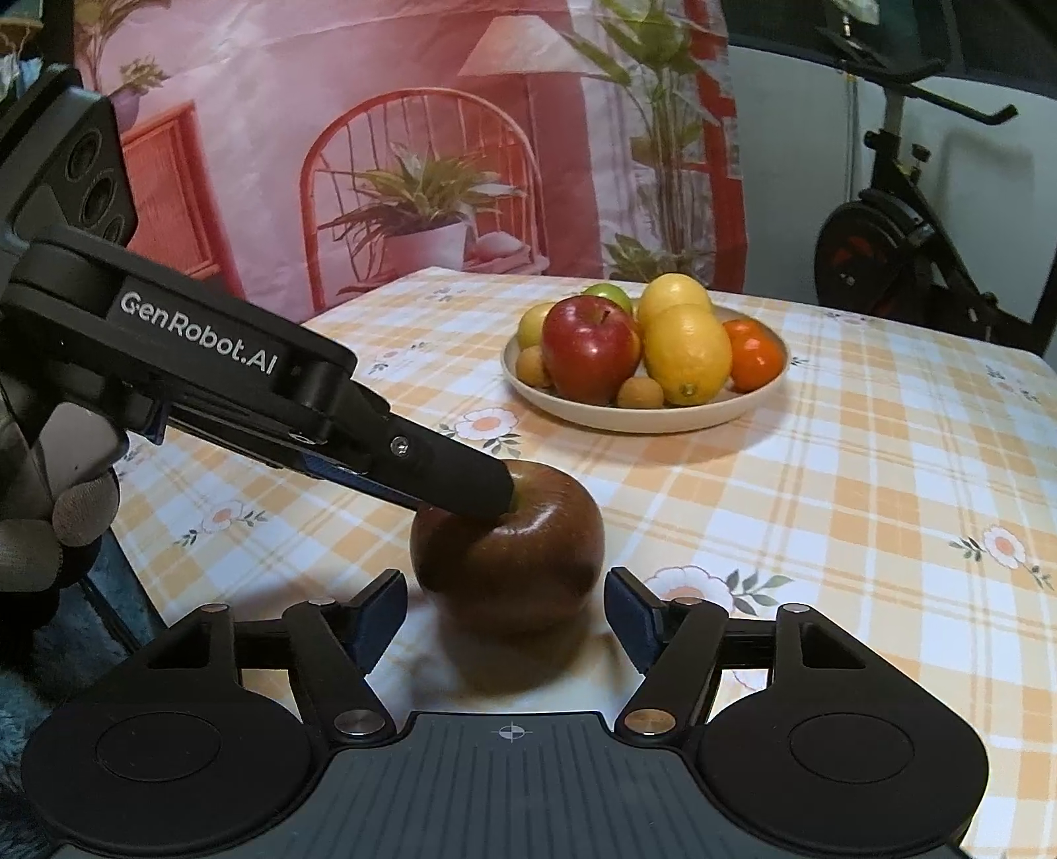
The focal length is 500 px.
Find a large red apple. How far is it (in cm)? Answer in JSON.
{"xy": [592, 350], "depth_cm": 26.0}
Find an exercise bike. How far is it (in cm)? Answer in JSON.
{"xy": [882, 248], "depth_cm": 89.0}
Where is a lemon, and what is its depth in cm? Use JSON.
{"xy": [688, 356], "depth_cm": 24.9}
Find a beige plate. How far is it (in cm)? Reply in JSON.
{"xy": [644, 421], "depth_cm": 24.4}
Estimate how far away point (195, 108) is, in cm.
48.8
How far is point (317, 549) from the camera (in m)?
0.231
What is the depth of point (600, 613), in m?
0.176
